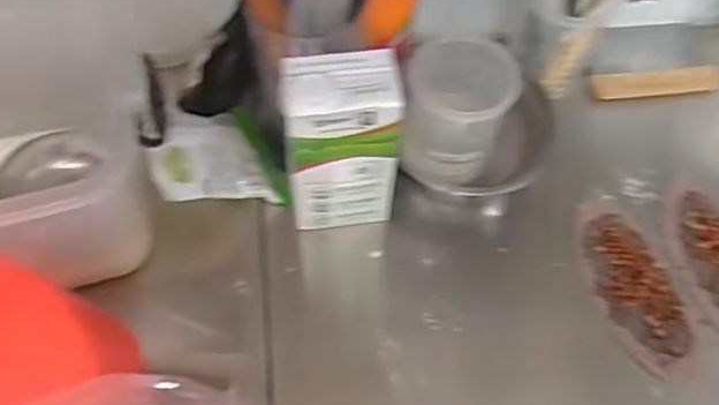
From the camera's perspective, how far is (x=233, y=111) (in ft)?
2.349

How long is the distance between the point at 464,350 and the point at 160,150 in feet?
1.079

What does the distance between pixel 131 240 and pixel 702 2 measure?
0.715 metres

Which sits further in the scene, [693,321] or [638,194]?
[638,194]

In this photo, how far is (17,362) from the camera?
1.348ft

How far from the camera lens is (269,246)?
664 millimetres

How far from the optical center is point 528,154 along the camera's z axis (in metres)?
0.701

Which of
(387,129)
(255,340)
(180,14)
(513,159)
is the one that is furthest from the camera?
(180,14)

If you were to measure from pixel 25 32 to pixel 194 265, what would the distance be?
0.307m

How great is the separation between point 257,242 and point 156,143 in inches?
6.22

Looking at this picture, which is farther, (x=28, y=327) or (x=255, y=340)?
(x=255, y=340)

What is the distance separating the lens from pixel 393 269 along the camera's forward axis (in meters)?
0.707

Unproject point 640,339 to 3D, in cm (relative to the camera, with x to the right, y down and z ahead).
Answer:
(26.3, 12.9, 61.9)

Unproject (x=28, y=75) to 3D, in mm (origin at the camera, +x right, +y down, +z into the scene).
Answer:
(-357, -136, 706)

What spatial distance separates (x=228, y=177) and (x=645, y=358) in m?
0.422

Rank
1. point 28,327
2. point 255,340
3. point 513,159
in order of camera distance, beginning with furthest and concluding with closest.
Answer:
point 513,159 → point 255,340 → point 28,327

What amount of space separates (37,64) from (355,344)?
0.463 meters

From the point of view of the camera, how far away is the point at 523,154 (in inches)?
27.63

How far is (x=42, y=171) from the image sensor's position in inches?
25.50

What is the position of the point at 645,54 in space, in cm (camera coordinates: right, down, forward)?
(36.4, -18.7, 83.6)

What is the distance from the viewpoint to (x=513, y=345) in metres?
0.643

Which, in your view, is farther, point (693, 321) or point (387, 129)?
point (693, 321)

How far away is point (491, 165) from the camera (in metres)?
0.703
